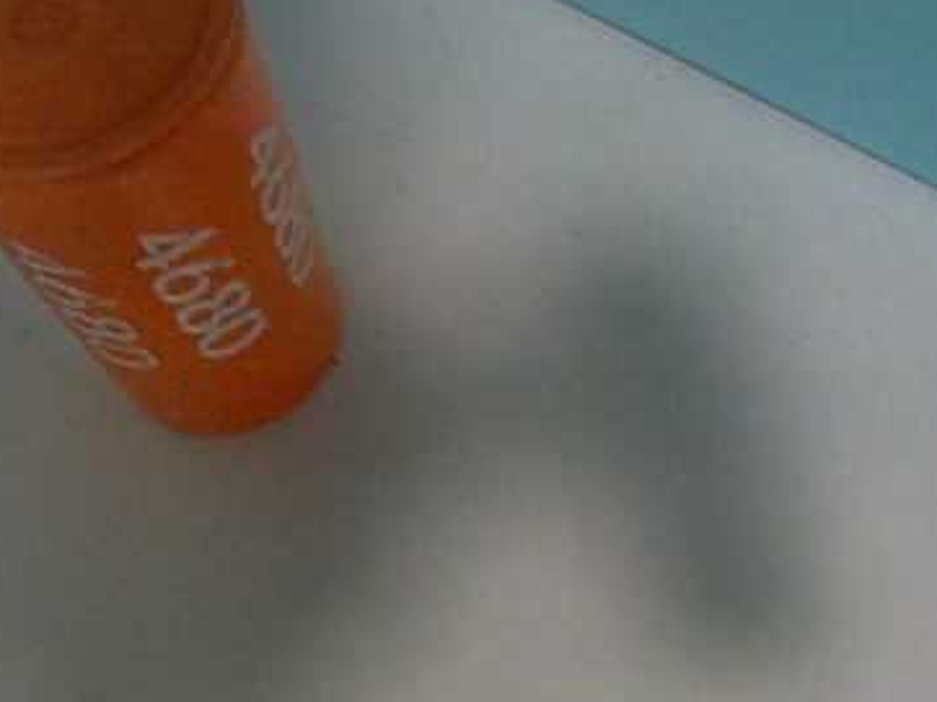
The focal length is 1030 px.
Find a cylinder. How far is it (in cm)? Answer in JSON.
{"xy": [112, 151], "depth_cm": 11.9}
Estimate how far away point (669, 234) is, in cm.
20.1
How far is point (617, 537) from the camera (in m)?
0.181
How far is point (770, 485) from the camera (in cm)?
18.3
